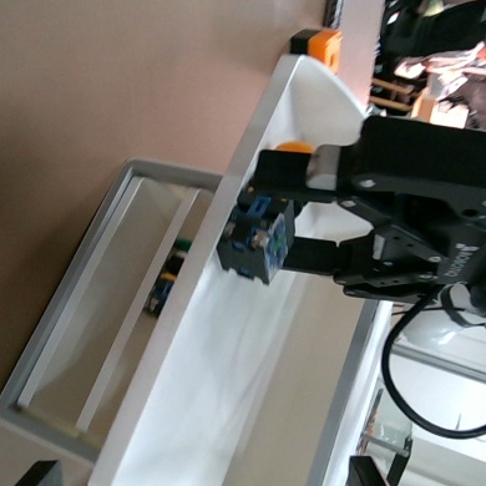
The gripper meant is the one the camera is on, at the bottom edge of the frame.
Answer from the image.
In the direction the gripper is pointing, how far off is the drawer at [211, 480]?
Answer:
177 millimetres
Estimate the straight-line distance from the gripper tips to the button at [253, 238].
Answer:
117 millimetres
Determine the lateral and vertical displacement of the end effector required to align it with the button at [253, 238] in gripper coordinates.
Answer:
Right by 17 millimetres and up by 79 millimetres
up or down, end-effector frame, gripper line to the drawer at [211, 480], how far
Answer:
Down by 94 millimetres
